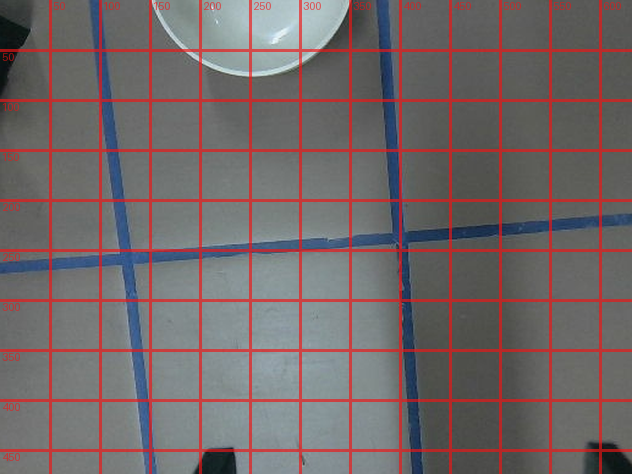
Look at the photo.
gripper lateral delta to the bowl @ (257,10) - 103mm left.
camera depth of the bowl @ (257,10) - 472mm.
